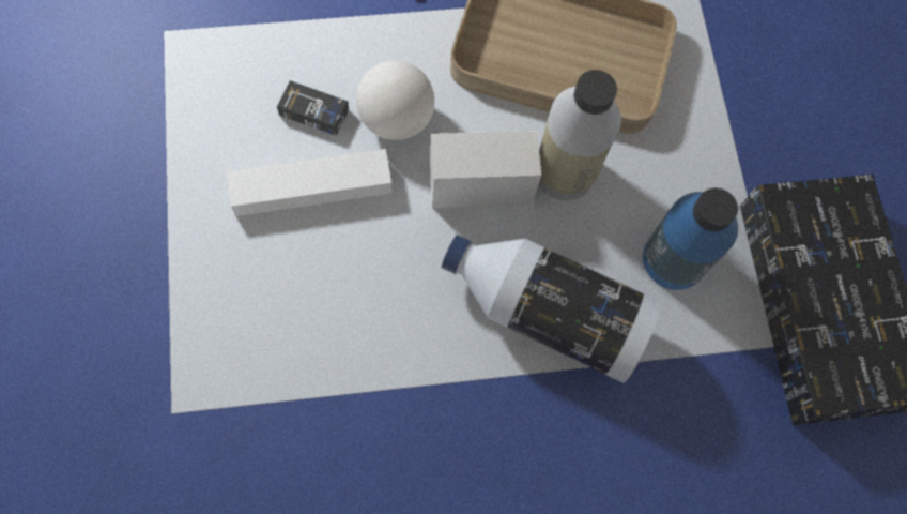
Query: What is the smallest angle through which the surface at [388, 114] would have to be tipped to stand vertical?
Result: 40 deg
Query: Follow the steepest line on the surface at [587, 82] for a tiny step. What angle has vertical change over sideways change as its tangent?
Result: 0 deg
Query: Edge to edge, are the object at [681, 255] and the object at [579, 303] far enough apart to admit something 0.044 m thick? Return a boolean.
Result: False
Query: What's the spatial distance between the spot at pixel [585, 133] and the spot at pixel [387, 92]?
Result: 0.168 m
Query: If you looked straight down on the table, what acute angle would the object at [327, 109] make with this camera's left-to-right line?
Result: 20 deg
